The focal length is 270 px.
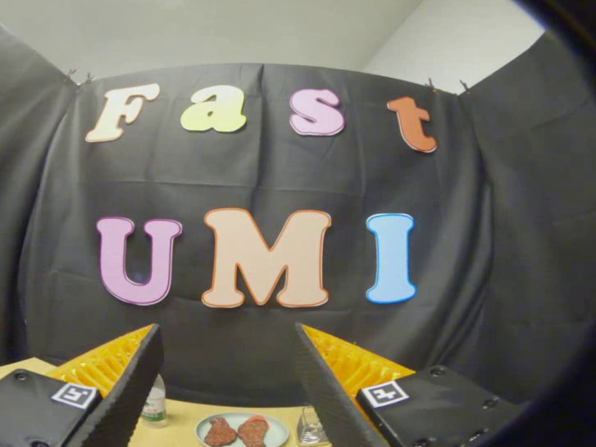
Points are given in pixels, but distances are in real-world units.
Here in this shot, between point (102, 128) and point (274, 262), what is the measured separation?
0.834m

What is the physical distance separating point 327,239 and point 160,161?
0.574m

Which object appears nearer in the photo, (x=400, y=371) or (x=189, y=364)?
(x=400, y=371)

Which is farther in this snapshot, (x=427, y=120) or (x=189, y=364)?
(x=427, y=120)

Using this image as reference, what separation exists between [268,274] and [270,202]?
0.740ft

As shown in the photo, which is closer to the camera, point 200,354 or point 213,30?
point 200,354

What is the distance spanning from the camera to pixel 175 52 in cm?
157.9

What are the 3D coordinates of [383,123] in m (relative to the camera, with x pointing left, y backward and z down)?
(-0.313, -0.845, -0.388)

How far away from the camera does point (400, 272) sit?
75.4 centimetres

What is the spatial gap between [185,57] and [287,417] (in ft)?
8.423

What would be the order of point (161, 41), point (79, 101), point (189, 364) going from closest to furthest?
point (189, 364), point (79, 101), point (161, 41)

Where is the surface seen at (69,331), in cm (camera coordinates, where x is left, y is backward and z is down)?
(71.6, -56.6, 42.2)

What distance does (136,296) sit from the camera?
2.117ft

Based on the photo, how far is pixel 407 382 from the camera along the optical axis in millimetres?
73

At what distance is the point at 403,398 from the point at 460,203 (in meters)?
0.893

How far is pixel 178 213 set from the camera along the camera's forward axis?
0.709 metres

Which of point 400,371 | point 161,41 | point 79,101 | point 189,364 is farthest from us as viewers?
point 161,41

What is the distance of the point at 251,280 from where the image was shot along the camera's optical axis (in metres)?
0.699

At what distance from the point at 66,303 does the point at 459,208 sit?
1336 mm

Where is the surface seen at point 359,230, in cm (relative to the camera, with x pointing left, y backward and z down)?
(-18.0, -76.6, 2.4)

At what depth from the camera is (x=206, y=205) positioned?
2.372 ft

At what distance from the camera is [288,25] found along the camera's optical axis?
1492 millimetres

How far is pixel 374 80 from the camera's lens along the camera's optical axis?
89.6cm
